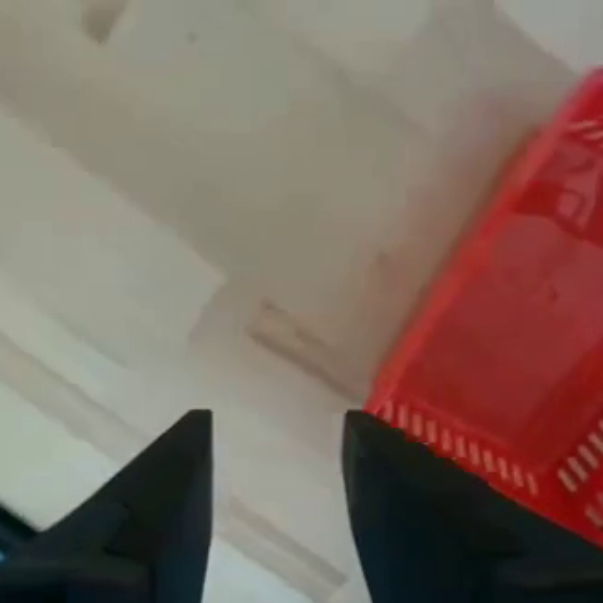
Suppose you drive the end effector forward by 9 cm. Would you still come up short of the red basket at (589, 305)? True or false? true
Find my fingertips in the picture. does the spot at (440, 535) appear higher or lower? The spot at (440, 535) is lower in the picture.
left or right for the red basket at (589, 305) Easy: right.
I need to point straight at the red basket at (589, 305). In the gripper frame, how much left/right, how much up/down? You'd move 14.2 cm right and 2.1 cm down.
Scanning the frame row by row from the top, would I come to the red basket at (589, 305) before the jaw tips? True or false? True.
